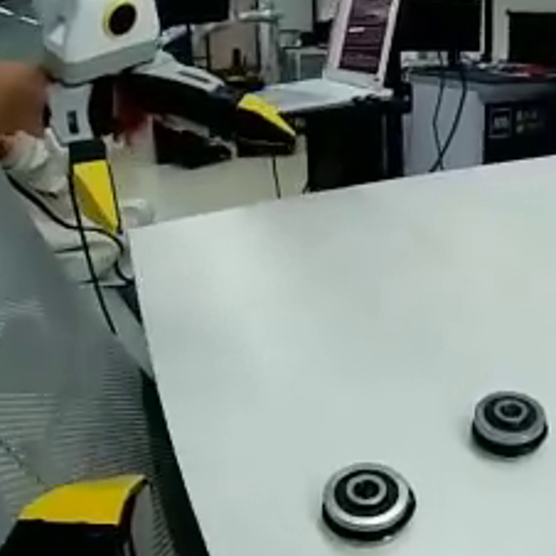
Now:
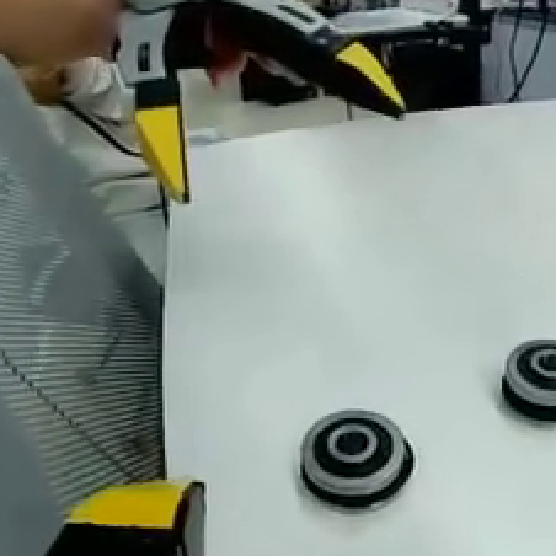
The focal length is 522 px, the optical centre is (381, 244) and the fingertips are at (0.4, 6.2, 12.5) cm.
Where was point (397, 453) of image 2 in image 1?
[402, 495]
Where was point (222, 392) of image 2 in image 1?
[230, 456]
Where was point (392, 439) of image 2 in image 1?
[396, 484]
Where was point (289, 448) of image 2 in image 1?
[306, 496]
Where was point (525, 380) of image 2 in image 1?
[490, 425]
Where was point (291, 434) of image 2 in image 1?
[306, 484]
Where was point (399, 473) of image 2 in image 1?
[405, 511]
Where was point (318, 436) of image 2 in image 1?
[337, 485]
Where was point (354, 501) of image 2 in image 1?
[369, 537]
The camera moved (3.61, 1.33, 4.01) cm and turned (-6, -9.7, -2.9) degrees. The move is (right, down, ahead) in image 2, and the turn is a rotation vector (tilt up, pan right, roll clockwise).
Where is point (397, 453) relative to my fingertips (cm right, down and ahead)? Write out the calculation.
Match in image 1: (402, 495)
Lens distortion: large, but it mostly cancels out here
With the camera's turn undone = (402, 495) rotated by (6, 9.7, 2.9) degrees = (478, 438)
Parallax in x = 478 - 397 = 81 px
Pixels from centre = 478 - 381 = 97 px
Depth = (focal length * move right - pixels from centre * move ahead) / parallax = (522 * 3.61 - 97 * 4.01) / 81 = (1884.42 - 388.97) / 81 = 1495.45 / 81 = 18.5 cm
Right of the camera ≈ 0.6 cm
Down from the camera ≈ 7.8 cm
Offset = (right, down, depth) - fingertips = (0.6, 7.8, 18.5) - (0.4, 6.2, 12.5) = (0.2, 1.6, 6.0) cm
Would closing now pinch that exact spot? no
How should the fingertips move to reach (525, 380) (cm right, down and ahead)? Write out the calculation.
Match in image 1: (490, 425)
Lens distortion: large, but it mostly cancels out here
With the camera's turn undone = (490, 425) rotated by (6, 9.7, 2.9) degrees = (573, 380)
Parallax in x = 573 - 525 = 48 px
Pixels from centre = 573 - 381 = 192 px
Depth = (focal length * move right - pixels from centre * move ahead) / parallax = (522 * 3.61 - 192 * 4.01) / 48 = (1884.42 - 769.92) / 48 = 1114.5 / 48 = 23.2 cm
Right of the camera ≈ 6.7 cm
Down from the camera ≈ 6.3 cm
Offset = (right, down, depth) - fingertips = (6.7, 6.3, 23.2) - (0.4, 6.2, 12.5) = (6.3, 0.1, 10.7) cm
Would closing now pinch that exact spot? no
